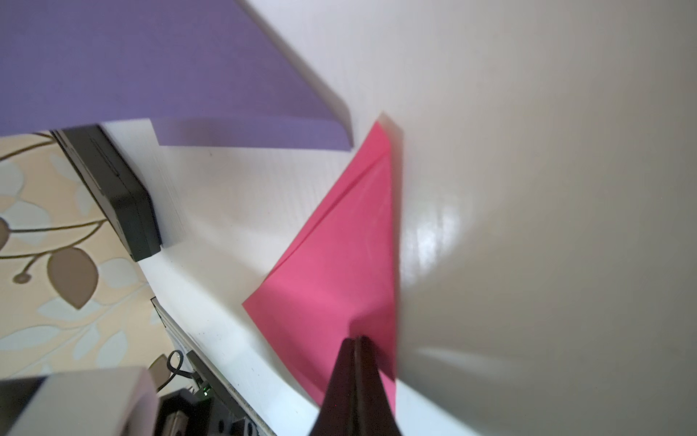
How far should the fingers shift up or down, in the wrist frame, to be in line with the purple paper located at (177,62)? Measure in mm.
Around 92 mm up, I think.
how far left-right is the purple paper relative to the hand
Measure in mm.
Should be 45 mm to the left.
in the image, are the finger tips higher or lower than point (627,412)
The finger tips are higher in the image.
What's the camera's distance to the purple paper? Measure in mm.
The purple paper sits about 62 mm away.
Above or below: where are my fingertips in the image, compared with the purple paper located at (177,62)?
The fingertips appear below the purple paper located at (177,62) in the image.
